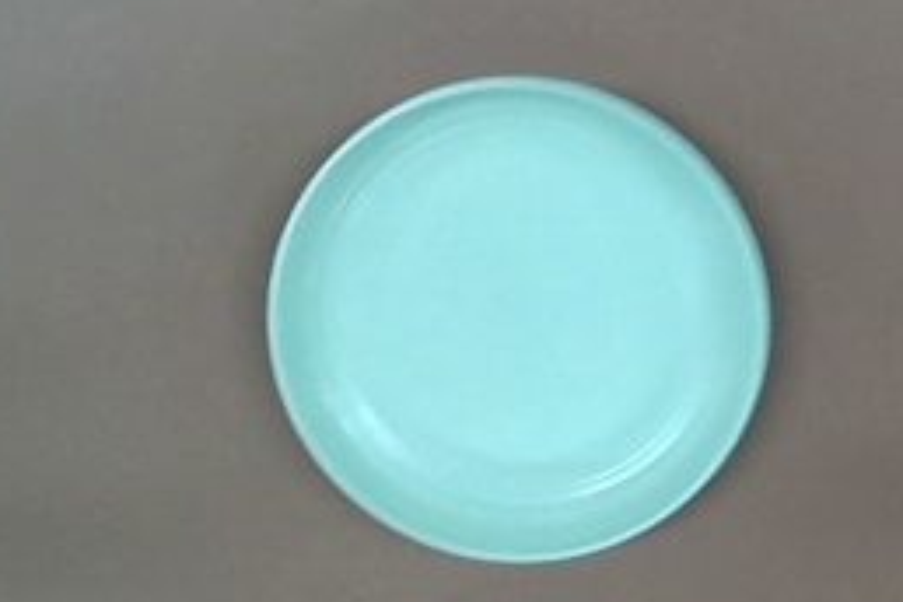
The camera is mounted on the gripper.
Determine the physical width of the blue plate. Round it. Answer: Around 20 centimeters
What distance is the blue plate from the camera at? Round it. Answer: Around 56 centimeters
